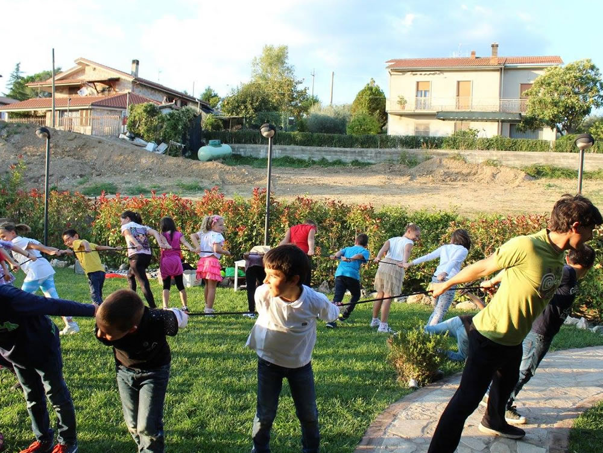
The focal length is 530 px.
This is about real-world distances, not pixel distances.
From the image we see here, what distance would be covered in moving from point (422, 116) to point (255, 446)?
3926 cm

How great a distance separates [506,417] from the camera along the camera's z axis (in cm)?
437

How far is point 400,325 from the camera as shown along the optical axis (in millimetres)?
6992

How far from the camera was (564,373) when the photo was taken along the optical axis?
227 inches

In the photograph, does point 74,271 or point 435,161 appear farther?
point 435,161

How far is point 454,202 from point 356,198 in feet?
13.8

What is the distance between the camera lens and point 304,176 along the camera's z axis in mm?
29688

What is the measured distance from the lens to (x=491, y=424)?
13.1 ft

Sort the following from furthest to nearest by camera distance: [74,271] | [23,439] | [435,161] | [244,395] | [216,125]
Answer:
[216,125] → [435,161] → [74,271] → [244,395] → [23,439]

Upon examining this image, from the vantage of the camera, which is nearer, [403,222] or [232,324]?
[232,324]

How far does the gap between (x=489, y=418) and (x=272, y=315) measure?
1943mm

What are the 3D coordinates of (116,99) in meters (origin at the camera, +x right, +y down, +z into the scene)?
(-14.10, -9.63, 40.41)

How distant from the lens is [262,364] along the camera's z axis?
342 cm

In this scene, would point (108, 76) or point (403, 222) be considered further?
point (108, 76)

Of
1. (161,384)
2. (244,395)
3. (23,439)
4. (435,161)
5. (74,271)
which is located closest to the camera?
(161,384)

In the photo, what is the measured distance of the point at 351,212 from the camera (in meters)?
10.5

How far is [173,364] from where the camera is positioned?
219 inches

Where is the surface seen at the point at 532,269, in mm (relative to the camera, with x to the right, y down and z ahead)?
(1400, 259, 3217)

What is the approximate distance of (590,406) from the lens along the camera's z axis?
4723 mm

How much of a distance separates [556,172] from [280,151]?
1686 cm

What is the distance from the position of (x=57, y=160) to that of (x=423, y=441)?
30.1 metres

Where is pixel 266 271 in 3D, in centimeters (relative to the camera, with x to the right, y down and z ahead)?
(-22, 28, 328)

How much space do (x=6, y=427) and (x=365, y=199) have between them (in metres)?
19.6
